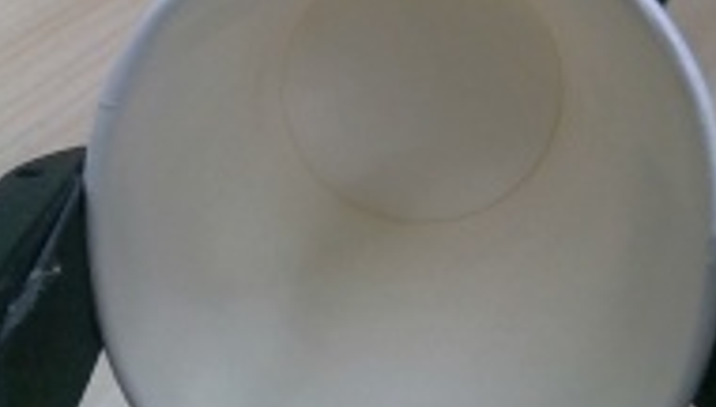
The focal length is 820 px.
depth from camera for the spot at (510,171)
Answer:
about 12.7 centimeters
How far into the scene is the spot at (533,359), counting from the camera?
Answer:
about 10.0 centimeters
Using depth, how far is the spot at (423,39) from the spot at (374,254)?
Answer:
about 3.2 centimeters
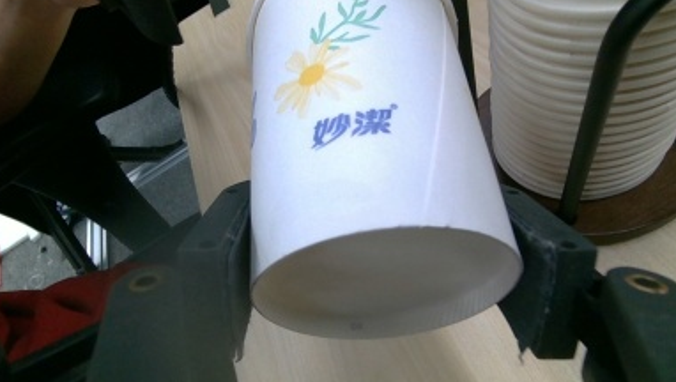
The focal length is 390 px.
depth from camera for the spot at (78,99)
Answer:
about 35.3 centimeters
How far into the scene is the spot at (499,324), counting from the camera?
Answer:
about 17.2 centimeters
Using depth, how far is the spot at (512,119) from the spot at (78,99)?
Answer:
about 37.4 centimeters
